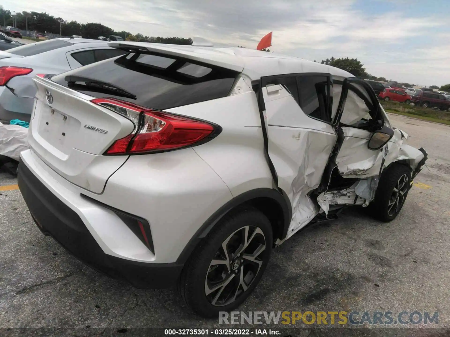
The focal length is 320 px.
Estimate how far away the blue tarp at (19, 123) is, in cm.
429.3
